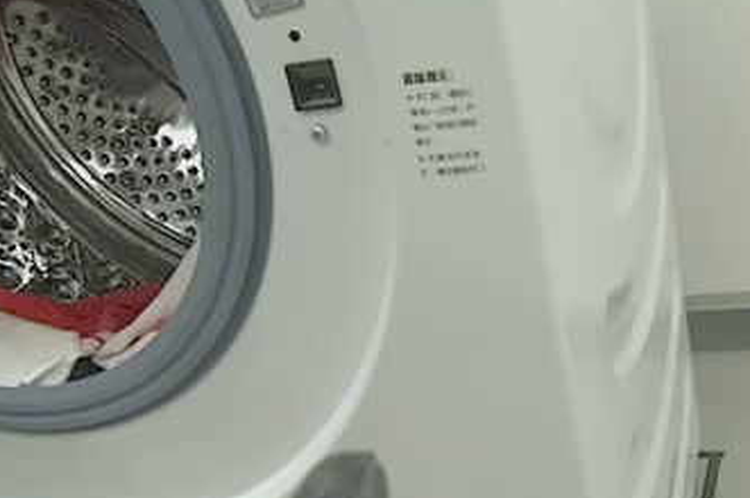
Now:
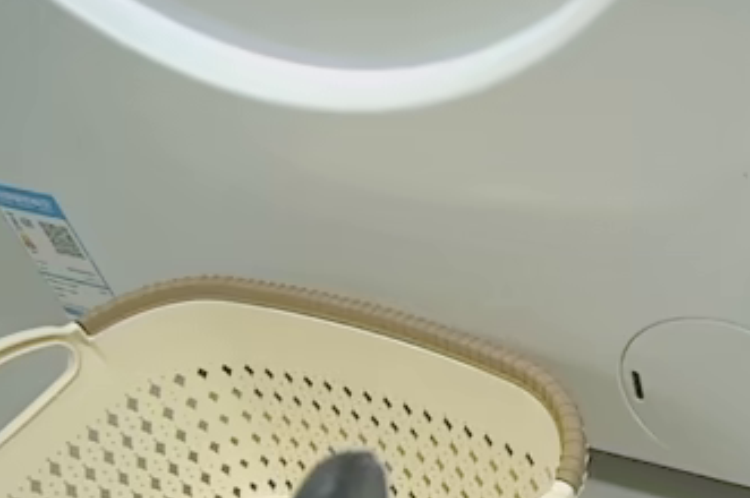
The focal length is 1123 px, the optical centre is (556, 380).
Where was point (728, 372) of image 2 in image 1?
out of view
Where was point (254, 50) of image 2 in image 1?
out of view
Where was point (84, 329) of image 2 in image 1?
out of view
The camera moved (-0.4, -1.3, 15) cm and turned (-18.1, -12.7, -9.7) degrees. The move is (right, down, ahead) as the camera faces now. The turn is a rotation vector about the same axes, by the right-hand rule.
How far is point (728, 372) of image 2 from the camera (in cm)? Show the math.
In image 1: out of view, so can't triangulate
Depth ≈ 46.3 cm
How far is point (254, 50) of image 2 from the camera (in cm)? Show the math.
In image 1: out of view, so can't triangulate
Depth ≈ 47.1 cm
